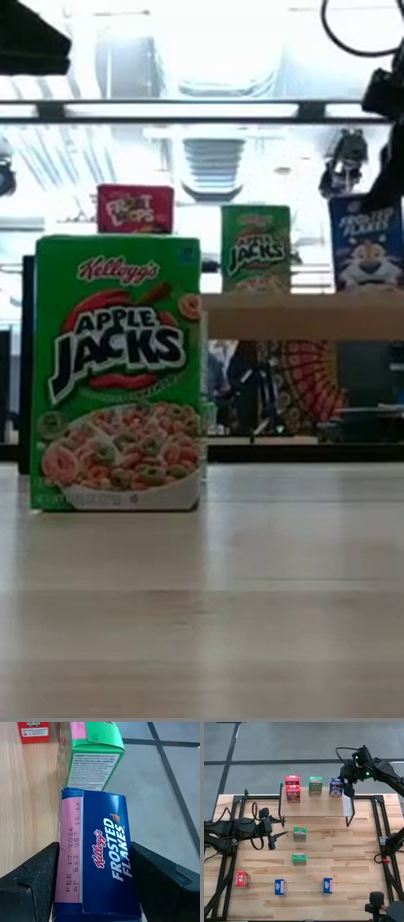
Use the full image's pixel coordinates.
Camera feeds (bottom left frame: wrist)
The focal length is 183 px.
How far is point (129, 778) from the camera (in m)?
1.57
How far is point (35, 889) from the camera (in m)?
0.06
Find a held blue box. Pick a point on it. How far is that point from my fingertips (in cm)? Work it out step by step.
Where the fingertips would meet: pixel (99, 850), depth ~ 10.9 cm
Held blue box: pixel (98, 883), depth ~ 8.3 cm
Ahead = object depth - fingertip depth = 8.3 - 10.9 = -2.6 cm
Right of the fingertips ~ -0.3 cm
Down from the fingertips ~ 1.1 cm
Distance = sqrt(ahead**2 + right**2 + down**2) = sqrt((-2.6)**2 + (-0.3)**2 + 1.1**2) = 2.8 cm
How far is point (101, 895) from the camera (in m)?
0.08
